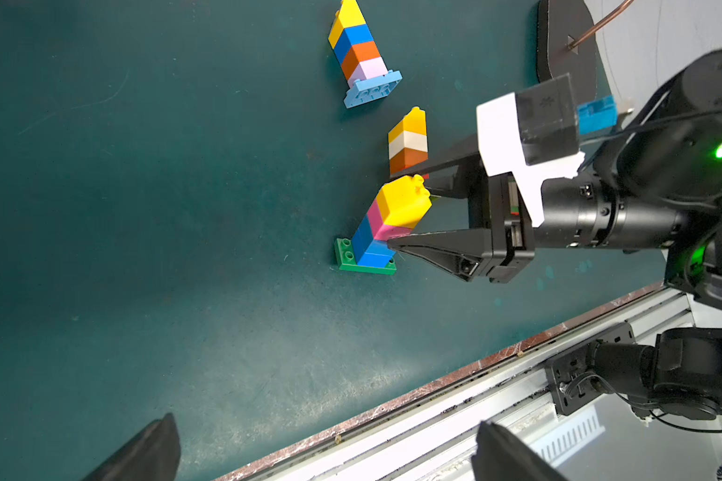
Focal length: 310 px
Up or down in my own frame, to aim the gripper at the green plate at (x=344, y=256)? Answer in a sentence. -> To aim directly at the green plate at (x=344, y=256), the end effector must shift, in its own frame, down.
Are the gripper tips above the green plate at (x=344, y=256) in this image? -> No.
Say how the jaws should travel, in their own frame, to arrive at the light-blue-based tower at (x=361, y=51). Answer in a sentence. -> Measured from the fingertips in the gripper's frame, the light-blue-based tower at (x=361, y=51) lies 1.4 inches to the right, 5.0 inches up and 12.9 inches forward.
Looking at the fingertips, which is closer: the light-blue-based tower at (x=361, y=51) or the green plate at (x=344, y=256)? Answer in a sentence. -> Between the light-blue-based tower at (x=361, y=51) and the green plate at (x=344, y=256), my fingertips are closest to the green plate.
